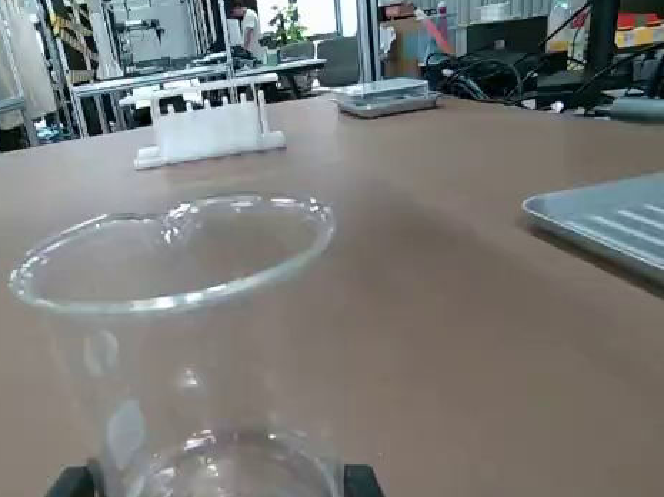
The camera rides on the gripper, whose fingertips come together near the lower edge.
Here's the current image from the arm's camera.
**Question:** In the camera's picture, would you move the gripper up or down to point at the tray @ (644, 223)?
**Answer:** Up.

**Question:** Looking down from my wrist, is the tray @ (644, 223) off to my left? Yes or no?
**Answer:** No.

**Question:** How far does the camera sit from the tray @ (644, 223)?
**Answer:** About 13.4 inches.

